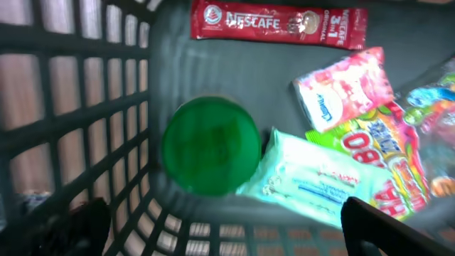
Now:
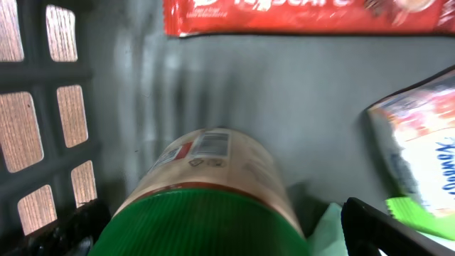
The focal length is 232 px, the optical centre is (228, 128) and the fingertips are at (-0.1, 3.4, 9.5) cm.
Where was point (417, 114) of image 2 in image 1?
[308, 80]
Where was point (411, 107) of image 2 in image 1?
[306, 77]
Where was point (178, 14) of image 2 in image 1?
[197, 28]
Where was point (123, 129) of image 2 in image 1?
[161, 88]
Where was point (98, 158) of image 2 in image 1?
[149, 102]
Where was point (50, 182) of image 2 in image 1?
[124, 109]
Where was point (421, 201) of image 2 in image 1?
[314, 125]
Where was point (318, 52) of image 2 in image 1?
[267, 50]
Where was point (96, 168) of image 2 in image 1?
[148, 107]
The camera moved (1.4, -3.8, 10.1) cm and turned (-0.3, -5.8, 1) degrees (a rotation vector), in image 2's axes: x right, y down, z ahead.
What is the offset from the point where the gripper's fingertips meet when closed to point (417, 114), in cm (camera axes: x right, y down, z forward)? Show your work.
In image 1: (308, 80)
Lens distortion: small
With the camera's turn undone = (308, 80) rotated by (0.3, 5.8, -1) degrees = (335, 75)
Parallax in x = 335 - 417 = -82 px
Pixels from centre = 335 - 228 = 107 px
Depth = (focal length · move right - pixels from centre · move ahead) / parallax = (232 · 1.4 - 107 · 10.1) / (-82) = (324.8 - 1080.7) / (-82) = -755.9 / (-82) = 9.2 cm
Right of the camera ≈ 7.7 cm
Down from the camera ≈ -0.6 cm
Offset = (right, down, depth) - fingertips = (7.7, -0.6, 9.2) - (-0.1, 3.4, 9.5) = (7.8, -4.0, -0.3) cm
Would closing now pinch that exact spot? no
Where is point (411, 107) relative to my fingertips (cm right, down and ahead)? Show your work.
In image 1: (306, 77)
Lens distortion: small
With the camera's turn undone = (306, 77) rotated by (0.3, 5.8, -1) degrees = (332, 72)
Parallax in x = 332 - 411 = -79 px
Pixels from centre = 332 - 228 = 104 px
Depth = (focal length · move right - pixels from centre · move ahead) / parallax = (232 · 1.4 - 104 · 10.1) / (-79) = (324.8 - 1050.4) / (-79) = -725.6 / (-79) = 9.2 cm
Right of the camera ≈ 7.4 cm
Down from the camera ≈ -0.9 cm
Offset = (right, down, depth) - fingertips = (7.4, -0.9, 9.2) - (-0.1, 3.4, 9.5) = (7.5, -4.3, -0.3) cm
Would closing now pinch that exact spot? no
